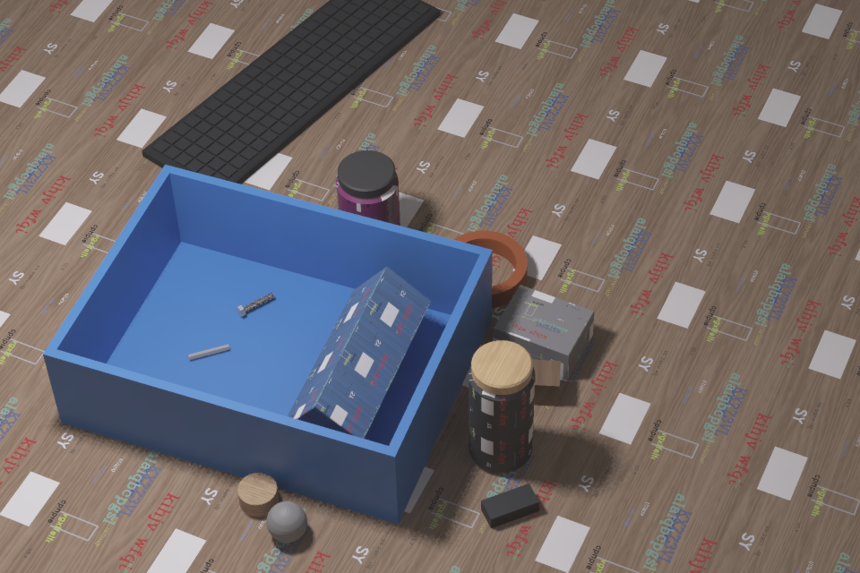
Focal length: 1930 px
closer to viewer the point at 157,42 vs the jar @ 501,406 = The jar @ 501,406
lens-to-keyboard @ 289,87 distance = 2.47 meters
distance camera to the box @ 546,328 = 2.16 meters
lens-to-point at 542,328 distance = 2.16 meters
